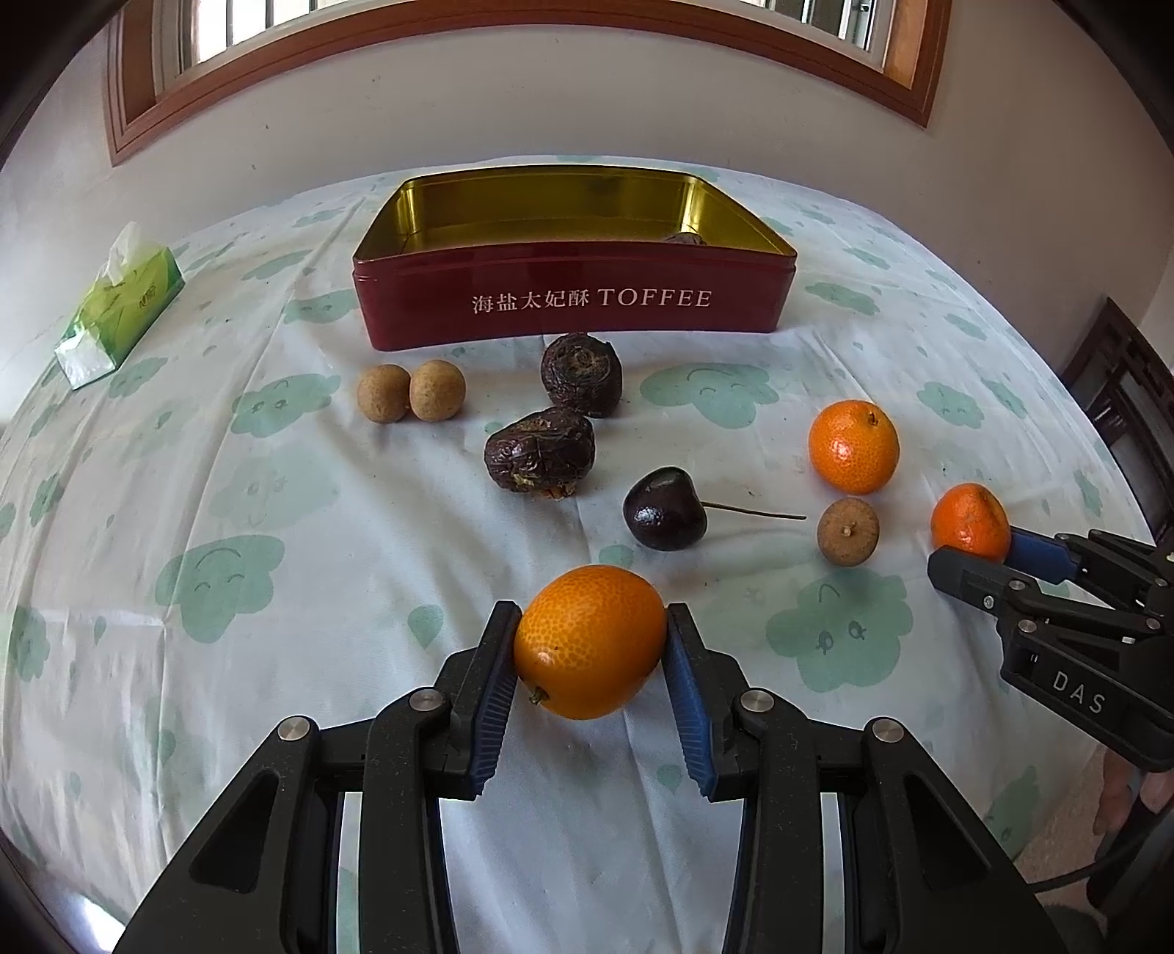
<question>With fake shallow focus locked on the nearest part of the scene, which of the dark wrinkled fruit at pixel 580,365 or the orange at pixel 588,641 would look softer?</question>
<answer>the dark wrinkled fruit</answer>
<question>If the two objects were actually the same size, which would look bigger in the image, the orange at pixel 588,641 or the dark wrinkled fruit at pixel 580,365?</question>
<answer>the orange</answer>
